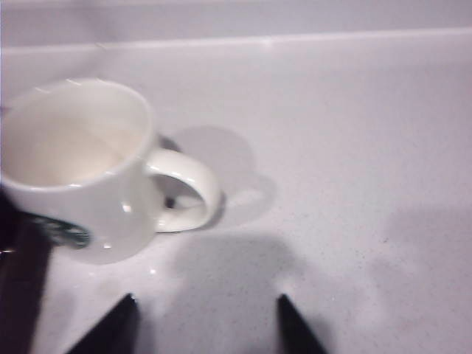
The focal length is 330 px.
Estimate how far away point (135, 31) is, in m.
0.391
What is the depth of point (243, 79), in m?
0.369
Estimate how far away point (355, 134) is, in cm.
31.8
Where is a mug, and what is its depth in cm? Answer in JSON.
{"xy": [82, 154], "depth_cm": 21.9}
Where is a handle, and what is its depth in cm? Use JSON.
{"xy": [166, 162], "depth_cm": 18.5}
